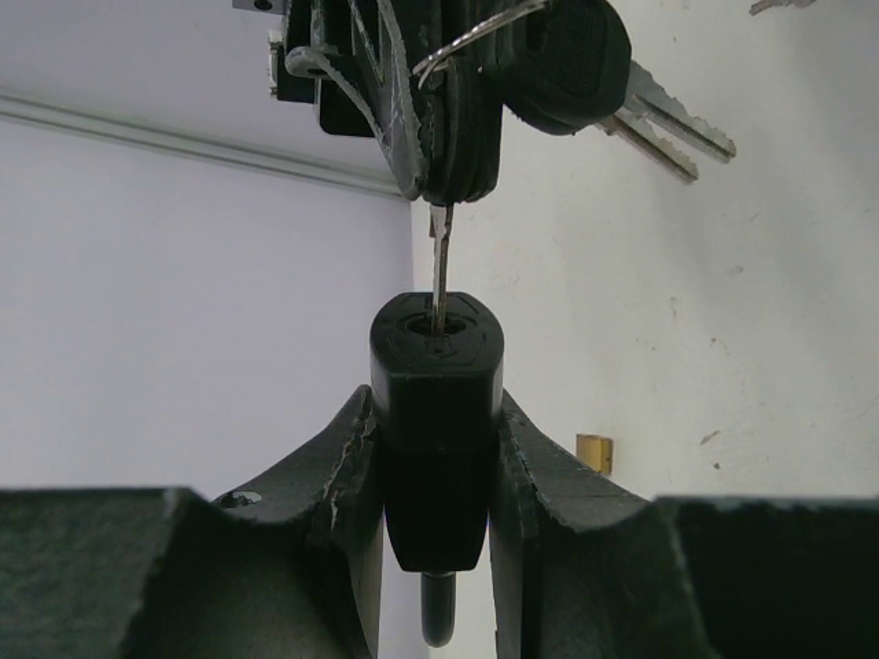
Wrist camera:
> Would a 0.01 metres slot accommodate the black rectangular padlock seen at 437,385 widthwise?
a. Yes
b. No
b
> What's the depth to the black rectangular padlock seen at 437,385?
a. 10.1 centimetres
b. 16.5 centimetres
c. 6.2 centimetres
a
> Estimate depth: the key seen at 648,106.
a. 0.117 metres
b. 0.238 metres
a
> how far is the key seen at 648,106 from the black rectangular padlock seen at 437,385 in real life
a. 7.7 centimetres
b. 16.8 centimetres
a
